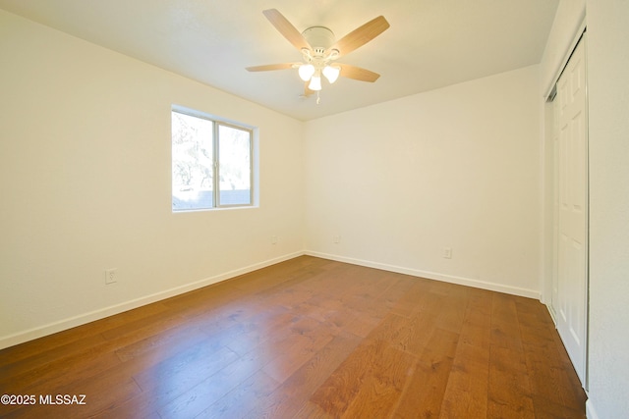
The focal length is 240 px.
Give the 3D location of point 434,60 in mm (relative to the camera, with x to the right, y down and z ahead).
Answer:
(1222, -1516, 2393)

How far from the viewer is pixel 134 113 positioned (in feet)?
7.88

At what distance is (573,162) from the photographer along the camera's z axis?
1620 mm

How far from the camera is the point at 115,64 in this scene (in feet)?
7.43

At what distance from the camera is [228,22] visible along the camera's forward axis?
1.86 meters

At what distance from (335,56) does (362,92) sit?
4.59 ft

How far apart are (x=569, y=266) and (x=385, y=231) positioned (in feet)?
6.74

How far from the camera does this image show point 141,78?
244 centimetres

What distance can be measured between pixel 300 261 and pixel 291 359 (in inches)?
97.3

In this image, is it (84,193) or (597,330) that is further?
(84,193)

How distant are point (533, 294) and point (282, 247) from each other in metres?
3.35

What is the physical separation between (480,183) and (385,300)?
1803 millimetres

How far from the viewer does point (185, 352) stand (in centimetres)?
172

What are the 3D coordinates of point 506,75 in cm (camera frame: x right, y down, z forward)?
(214, -150, 263)

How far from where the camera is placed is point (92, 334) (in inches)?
77.2

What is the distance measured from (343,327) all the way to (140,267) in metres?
2.15

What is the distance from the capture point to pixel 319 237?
4375mm

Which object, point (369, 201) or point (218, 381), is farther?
point (369, 201)

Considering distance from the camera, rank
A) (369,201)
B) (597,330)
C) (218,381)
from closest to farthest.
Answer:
1. (597,330)
2. (218,381)
3. (369,201)

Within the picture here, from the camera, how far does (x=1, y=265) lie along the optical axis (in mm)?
1764

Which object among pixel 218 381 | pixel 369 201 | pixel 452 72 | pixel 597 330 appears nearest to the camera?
pixel 597 330

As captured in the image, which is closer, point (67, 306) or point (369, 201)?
point (67, 306)

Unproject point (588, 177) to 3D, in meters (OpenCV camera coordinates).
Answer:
(1.54, -0.18, 1.33)
